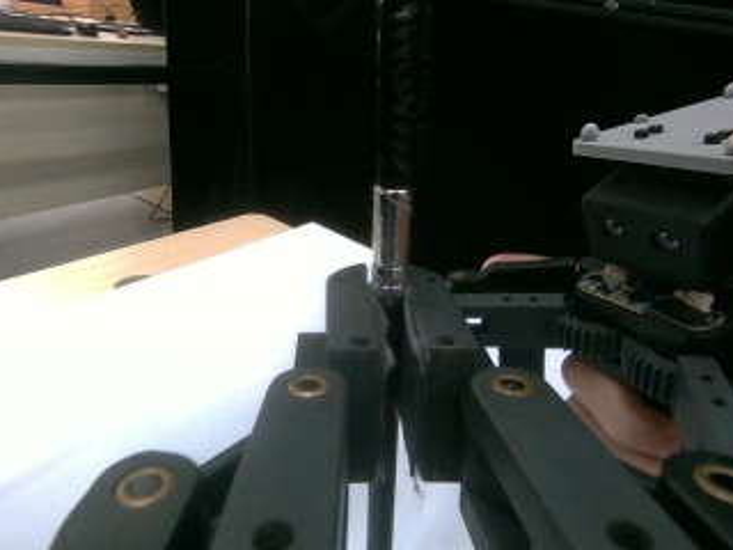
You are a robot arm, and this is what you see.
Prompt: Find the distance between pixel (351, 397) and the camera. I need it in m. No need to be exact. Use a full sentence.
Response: Along the camera's viewing axis, pixel (351, 397) is 0.08m out.

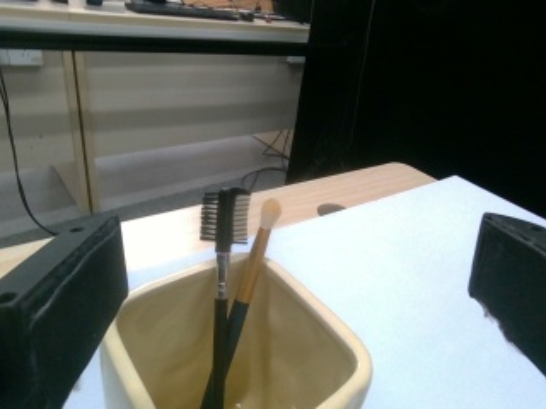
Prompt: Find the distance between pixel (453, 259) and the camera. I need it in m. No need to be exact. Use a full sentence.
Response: Along the camera's viewing axis, pixel (453, 259) is 0.39m out.

